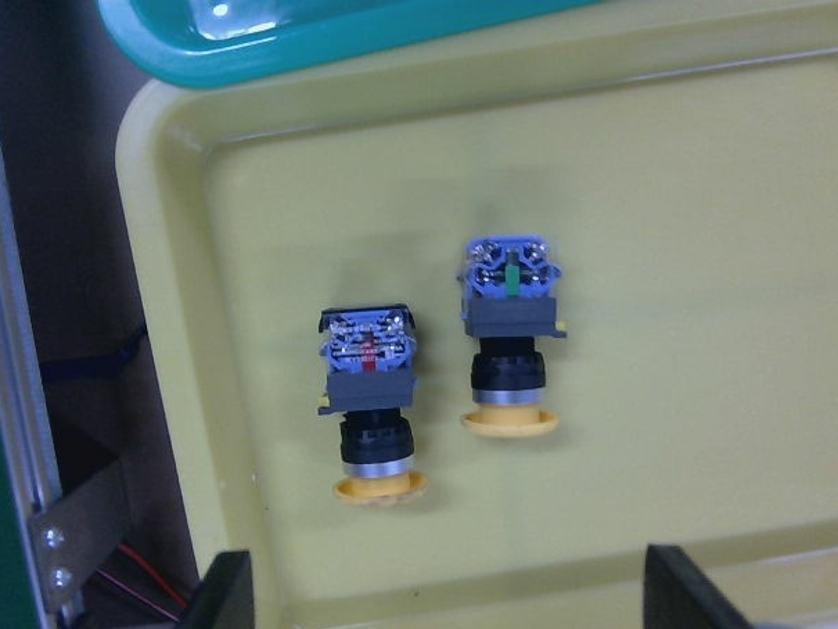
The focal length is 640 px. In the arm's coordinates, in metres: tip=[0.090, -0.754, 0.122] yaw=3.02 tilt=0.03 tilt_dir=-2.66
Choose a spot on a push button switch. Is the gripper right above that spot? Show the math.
Push button switch: pixel (371, 403)
Going straight down, the gripper lands at: (419, 448)
Gap right in the image ≈ -0.020 m
Gap up in the image ≈ 0.026 m
Image right, in the arm's axes = (cos(yaw), sin(yaw)) = (cos(3.02), sin(3.02)) = (-0.993, 0.121)
Image up, in the arm's axes = (-sin(yaw), cos(yaw)) = (-0.121, -0.993)
Move = gap right × image right + gap up × image up = -0.020 × (-0.993, 0.121) + 0.026 × (-0.121, -0.993) = (0.017, -0.028) m
Goal = tip + move = (0.090, -0.754) + (0.017, -0.028) = (0.107, -0.782) m
Length of the move = √(0.017² + (-0.028)²) = 0.033 m
Lined up (within 0.02 m)? 0.033 ≥ 0.02, so no
